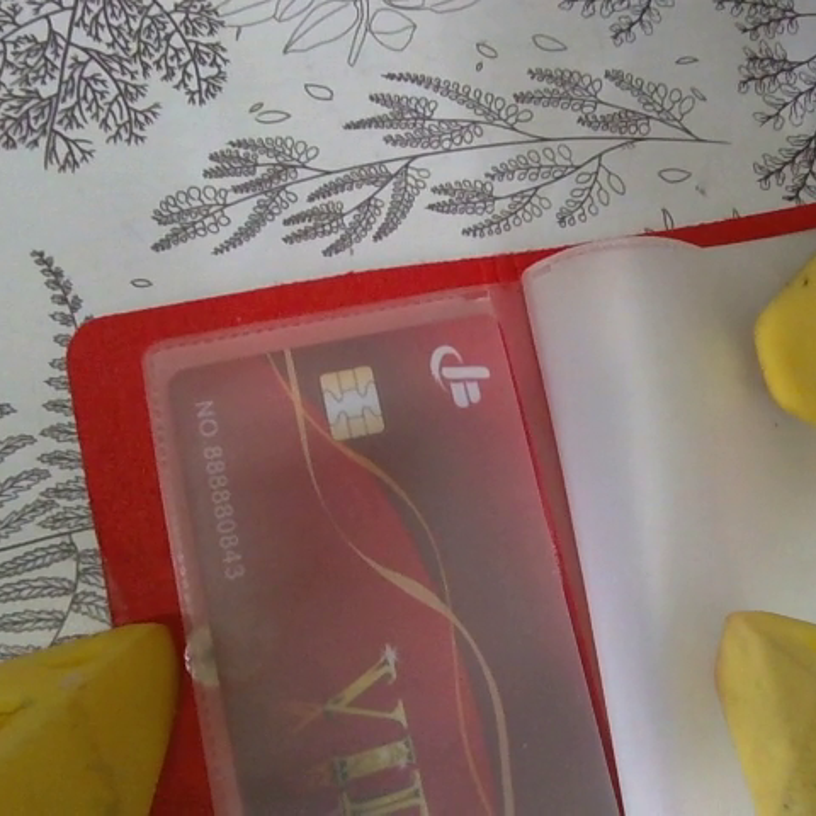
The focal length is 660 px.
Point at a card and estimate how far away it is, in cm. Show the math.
Pixel: (385, 653)
Opposite edges: (188, 614), (555, 552)
Size in pixels = sqrt((555 - 188)^2 + (614 - 552)^2) = 372 px
Physical size: about 5.8 cm
Depth = focal length * physical size / size in pixels = 660 * 5.8 / 372 = 10.3 cm
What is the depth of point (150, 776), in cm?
8.7
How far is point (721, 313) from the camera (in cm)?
11.8
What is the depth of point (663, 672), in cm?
10.5
